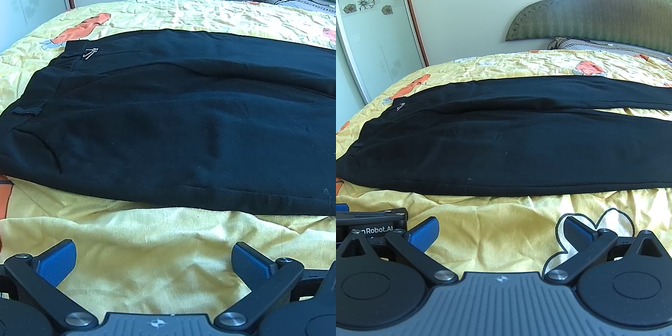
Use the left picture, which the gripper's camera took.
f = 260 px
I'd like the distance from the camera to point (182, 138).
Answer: about 22.4 cm
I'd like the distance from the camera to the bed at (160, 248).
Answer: about 15.3 cm
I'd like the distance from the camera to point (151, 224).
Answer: about 15.9 cm
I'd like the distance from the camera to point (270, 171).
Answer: about 19.4 cm
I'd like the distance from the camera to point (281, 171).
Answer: about 19.5 cm
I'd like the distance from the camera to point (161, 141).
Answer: about 22.1 cm
